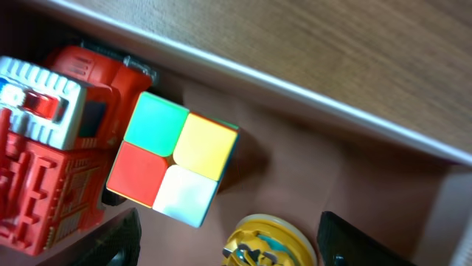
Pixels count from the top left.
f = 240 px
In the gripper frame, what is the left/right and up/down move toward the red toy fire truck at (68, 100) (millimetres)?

Move the gripper 68 millimetres to the left and 43 millimetres up.

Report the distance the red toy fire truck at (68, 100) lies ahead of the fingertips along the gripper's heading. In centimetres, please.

2.1 centimetres.

